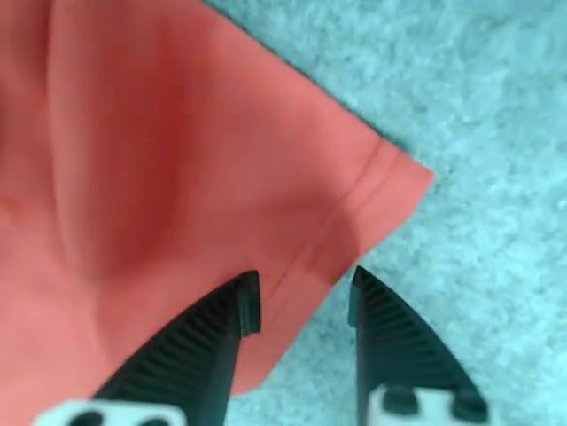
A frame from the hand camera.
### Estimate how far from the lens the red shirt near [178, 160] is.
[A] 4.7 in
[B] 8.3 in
A

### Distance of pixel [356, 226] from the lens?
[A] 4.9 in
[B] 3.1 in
A

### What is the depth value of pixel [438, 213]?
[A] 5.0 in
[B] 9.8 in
A

